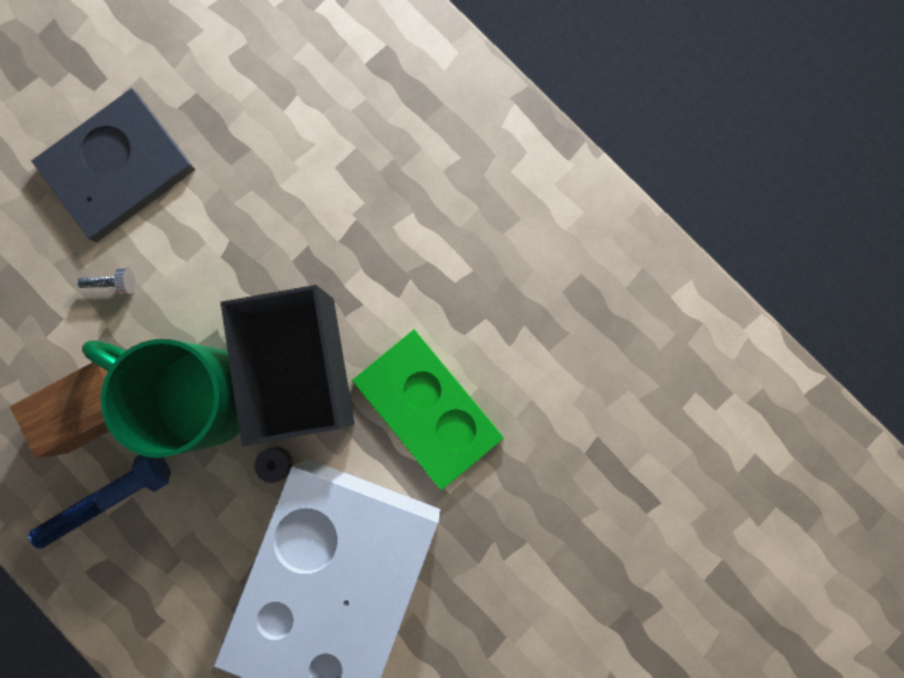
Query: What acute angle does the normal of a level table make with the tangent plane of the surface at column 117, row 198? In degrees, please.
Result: 90°
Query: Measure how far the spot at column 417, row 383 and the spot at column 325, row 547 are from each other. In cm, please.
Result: 13 cm
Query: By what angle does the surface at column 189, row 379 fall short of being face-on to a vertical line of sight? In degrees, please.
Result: 0°
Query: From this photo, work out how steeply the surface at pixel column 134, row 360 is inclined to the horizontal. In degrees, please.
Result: 90°
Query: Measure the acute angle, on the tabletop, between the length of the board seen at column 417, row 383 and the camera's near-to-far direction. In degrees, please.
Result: 39°
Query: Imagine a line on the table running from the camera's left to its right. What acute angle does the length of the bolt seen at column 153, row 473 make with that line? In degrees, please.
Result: 31°
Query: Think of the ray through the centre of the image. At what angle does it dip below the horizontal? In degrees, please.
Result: 85°
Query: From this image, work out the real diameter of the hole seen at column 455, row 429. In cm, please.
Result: 3 cm
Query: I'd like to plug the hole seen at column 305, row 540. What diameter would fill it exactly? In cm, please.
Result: 4 cm
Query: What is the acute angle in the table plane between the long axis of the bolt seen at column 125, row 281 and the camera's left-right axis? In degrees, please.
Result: 2°
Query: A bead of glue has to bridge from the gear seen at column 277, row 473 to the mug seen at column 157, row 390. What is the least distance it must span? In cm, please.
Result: 2 cm
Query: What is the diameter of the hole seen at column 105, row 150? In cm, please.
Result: 4 cm
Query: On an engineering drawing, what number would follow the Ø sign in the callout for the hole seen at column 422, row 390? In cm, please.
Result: 3 cm
